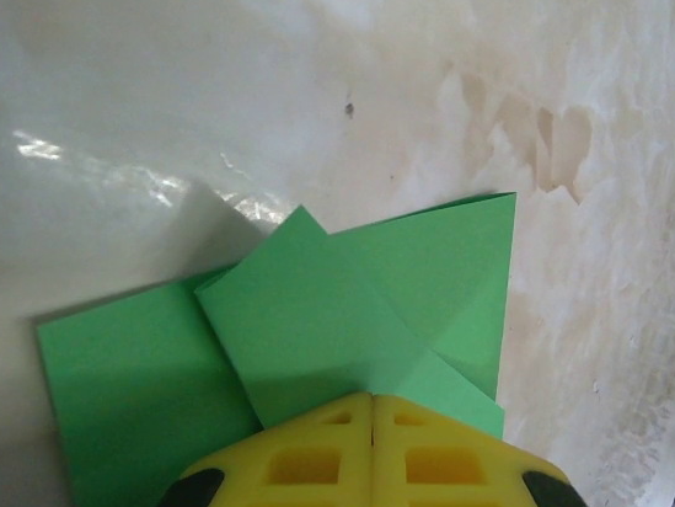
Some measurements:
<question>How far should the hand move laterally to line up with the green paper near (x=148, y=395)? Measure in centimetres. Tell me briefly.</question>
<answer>2.9 cm left, more or less.</answer>
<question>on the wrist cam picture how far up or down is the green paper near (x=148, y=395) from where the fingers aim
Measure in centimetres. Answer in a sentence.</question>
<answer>The green paper near (x=148, y=395) is 2.7 cm up.</answer>
